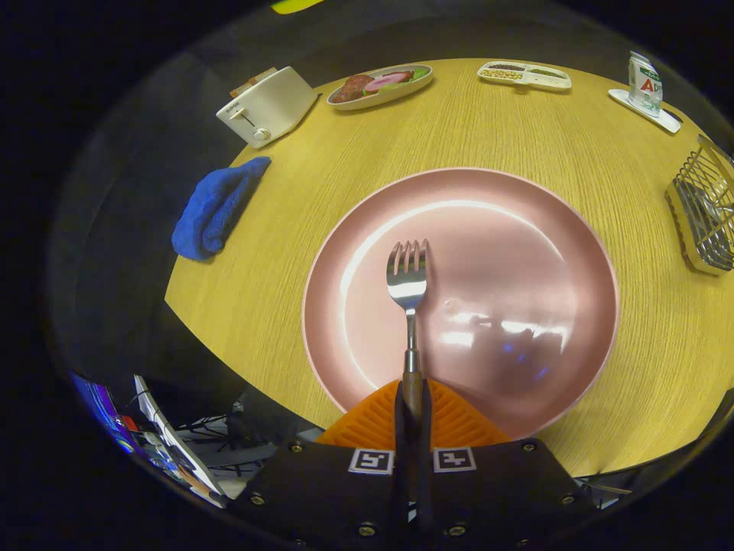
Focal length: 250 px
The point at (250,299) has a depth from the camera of 9.9 in.
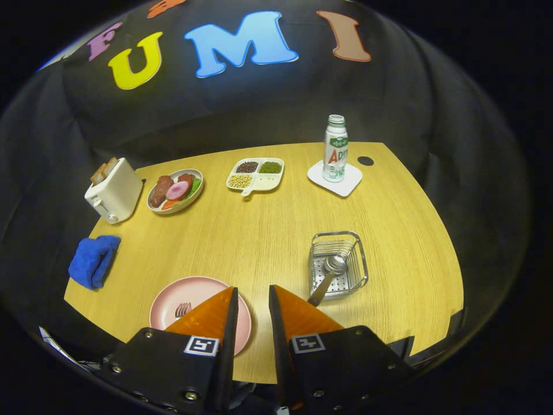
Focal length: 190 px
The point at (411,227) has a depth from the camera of 15.0 in.
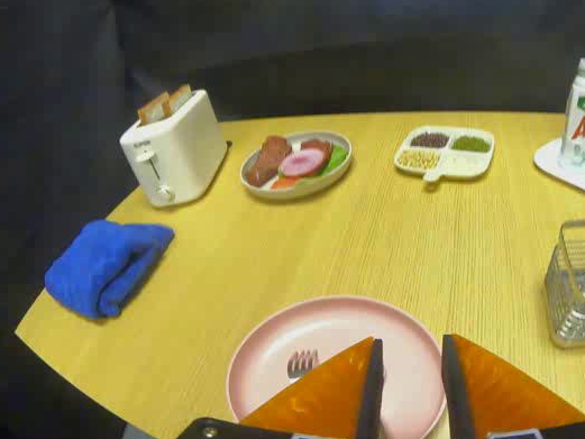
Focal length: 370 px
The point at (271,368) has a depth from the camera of 12.8 in.
